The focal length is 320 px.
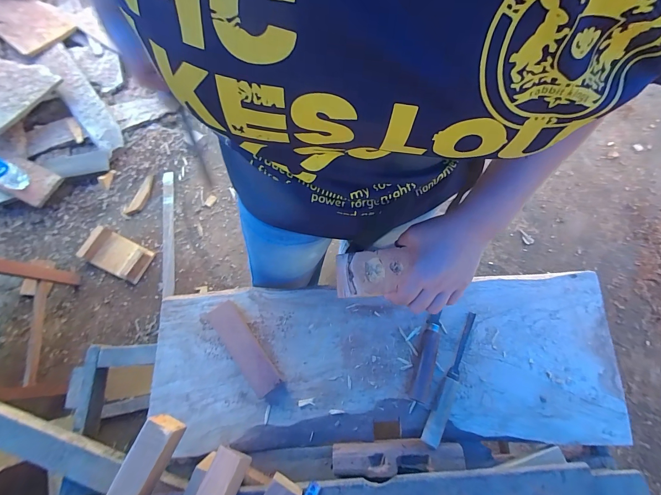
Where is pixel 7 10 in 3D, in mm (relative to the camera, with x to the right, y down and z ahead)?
(-1643, -1205, 1617)

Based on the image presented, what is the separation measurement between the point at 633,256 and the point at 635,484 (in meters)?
1.262

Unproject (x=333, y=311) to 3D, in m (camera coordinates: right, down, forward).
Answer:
(0.005, 0.126, 0.625)

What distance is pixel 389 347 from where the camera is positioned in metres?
0.603

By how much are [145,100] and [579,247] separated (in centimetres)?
220.0

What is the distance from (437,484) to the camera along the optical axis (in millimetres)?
502

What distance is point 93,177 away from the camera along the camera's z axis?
60.20 inches

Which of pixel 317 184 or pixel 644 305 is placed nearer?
pixel 317 184

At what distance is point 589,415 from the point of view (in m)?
0.565

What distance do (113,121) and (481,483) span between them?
1976 millimetres

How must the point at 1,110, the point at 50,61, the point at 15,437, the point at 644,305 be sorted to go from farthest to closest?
1. the point at 50,61
2. the point at 1,110
3. the point at 644,305
4. the point at 15,437

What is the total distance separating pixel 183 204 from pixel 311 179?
137.3 centimetres

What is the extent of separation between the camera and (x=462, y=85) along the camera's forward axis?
0.149 meters

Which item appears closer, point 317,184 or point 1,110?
point 317,184

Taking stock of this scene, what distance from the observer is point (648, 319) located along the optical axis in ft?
4.231

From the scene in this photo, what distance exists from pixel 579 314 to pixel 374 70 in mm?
695

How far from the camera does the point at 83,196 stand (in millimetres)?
1508

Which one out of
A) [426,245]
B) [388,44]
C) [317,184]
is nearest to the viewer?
[388,44]

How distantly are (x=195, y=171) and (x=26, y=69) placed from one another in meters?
1.017

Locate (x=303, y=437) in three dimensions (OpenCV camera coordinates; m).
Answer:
(-0.048, 0.341, 0.571)

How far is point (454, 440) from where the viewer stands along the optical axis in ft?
1.838

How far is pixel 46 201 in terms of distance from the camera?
150.2cm

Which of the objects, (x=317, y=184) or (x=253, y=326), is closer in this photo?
(x=317, y=184)
